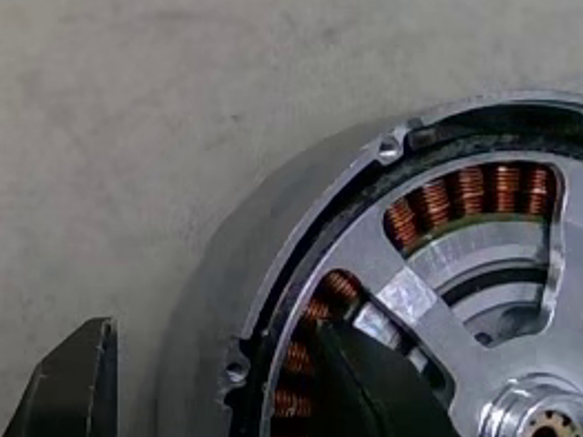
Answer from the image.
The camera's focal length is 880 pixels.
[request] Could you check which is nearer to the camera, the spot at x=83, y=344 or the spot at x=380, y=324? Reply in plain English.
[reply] the spot at x=83, y=344
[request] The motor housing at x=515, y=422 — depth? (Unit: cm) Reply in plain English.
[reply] It's about 10.7cm away.
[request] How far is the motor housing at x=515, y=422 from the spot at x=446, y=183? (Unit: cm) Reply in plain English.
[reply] The distance is about 2.9cm.
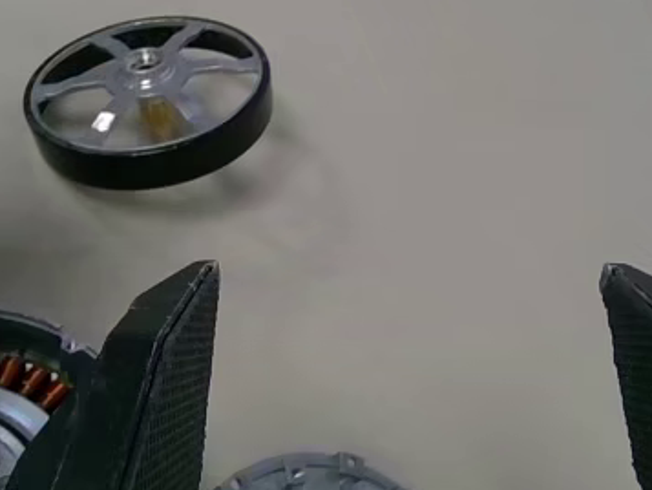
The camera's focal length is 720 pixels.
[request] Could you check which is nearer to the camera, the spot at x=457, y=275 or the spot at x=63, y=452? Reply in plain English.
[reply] the spot at x=63, y=452
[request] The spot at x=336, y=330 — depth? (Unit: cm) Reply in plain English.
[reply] It's about 18.5cm away.
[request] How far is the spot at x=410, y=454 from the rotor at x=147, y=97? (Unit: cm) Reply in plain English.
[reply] The distance is about 11.1cm.
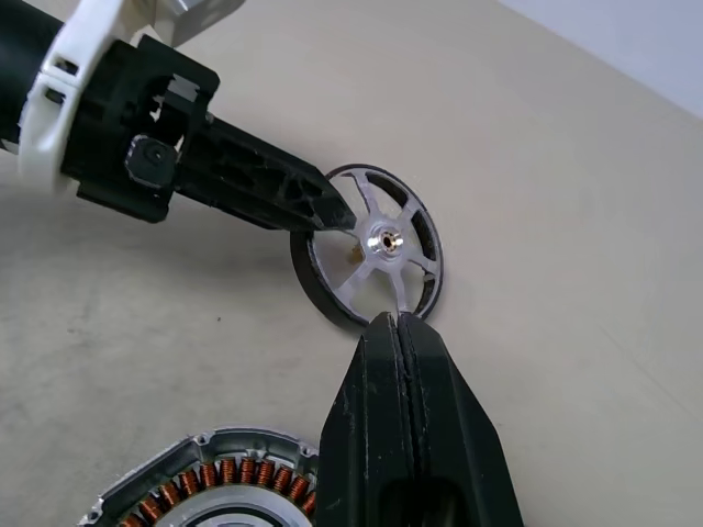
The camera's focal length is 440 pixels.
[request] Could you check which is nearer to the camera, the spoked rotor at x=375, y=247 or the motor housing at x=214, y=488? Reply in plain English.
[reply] the motor housing
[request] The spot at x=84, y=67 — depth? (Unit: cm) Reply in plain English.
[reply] It's about 11.8cm away.
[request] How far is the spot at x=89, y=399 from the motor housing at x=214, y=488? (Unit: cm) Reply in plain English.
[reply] The distance is about 5.9cm.
